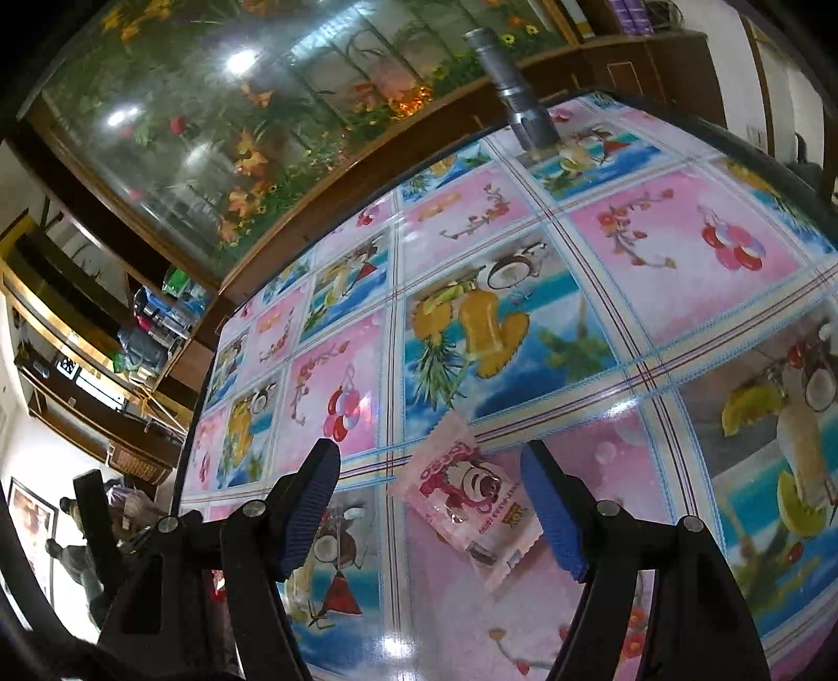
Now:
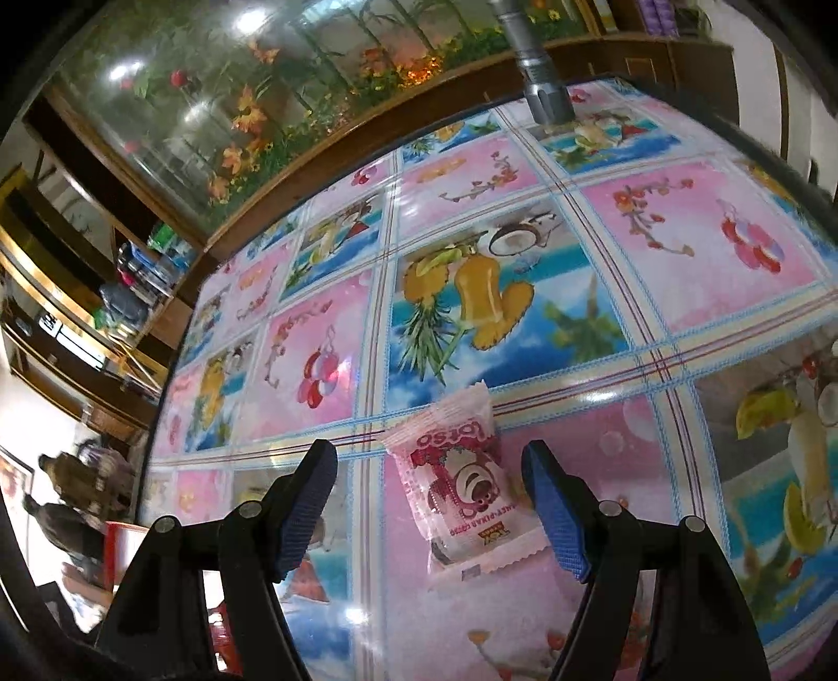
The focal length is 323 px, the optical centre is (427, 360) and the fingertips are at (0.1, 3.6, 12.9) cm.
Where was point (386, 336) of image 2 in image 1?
[401, 372]
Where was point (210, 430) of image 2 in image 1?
[241, 467]
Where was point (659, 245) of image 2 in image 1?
[642, 261]
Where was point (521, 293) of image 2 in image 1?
[518, 322]
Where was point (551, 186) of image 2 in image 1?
[540, 215]
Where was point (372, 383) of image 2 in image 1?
[391, 415]
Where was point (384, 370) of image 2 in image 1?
[401, 403]
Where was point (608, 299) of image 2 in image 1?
[596, 320]
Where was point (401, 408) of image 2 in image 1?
[419, 436]
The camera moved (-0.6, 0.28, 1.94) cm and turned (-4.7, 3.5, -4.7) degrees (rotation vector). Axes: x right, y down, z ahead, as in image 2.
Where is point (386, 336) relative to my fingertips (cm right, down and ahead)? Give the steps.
Same point in image 1: (401, 372)
Lens distortion: small
With the camera's turn undone = (401, 372) rotated by (4.7, -3.5, 4.7) degrees = (381, 342)
Disparity in y = 342 - 336 = 6 px, too small to triangulate
Depth ≈ 19.8 cm
Right of the camera = (x - centre x) × depth / focal length = (386 - 427) × 19.8 / 323 = -2.5 cm
Down from the camera = (y - centre y) × depth / focal length = (336 - 360) × 19.8 / 323 = -1.5 cm
Offset = (right, down, depth) - fingertips = (-2.5, -1.5, 19.8) - (0.1, 3.6, 12.9) = (-2.6, -5.1, 6.9) cm
Is that point where the fingertips would close? no
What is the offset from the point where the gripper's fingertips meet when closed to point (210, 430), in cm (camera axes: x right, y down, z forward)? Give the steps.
Same point in image 1: (241, 467)
Lens distortion: too large to triangulate
Depth ≈ 26.1 cm
Right of the camera ≈ -21.5 cm
Down from the camera ≈ 6.9 cm
Offset = (right, down, depth) - fingertips = (-21.5, 6.9, 26.1) - (0.1, 3.6, 12.9) = (-21.6, 3.3, 13.2) cm
Is that point where the fingertips would close? no
